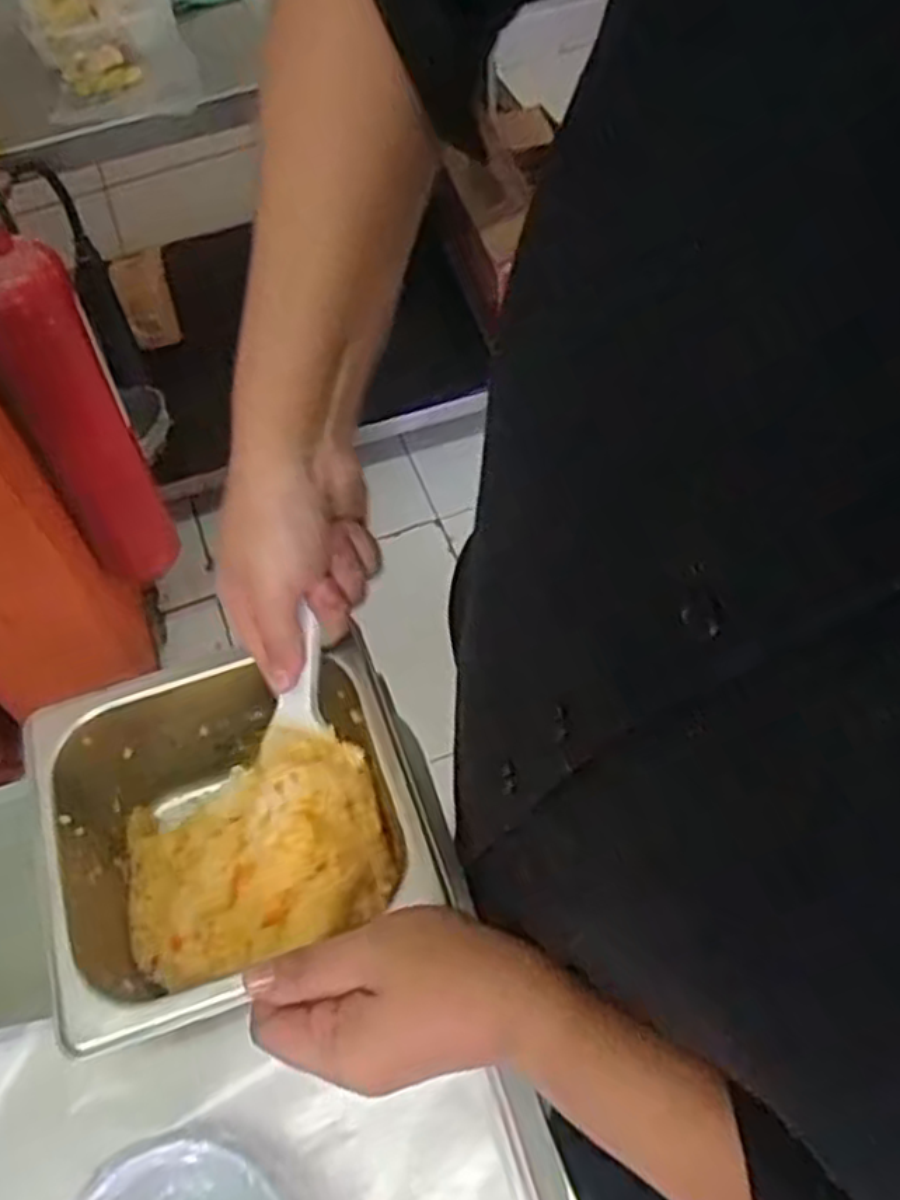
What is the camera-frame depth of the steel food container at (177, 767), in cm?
47.4
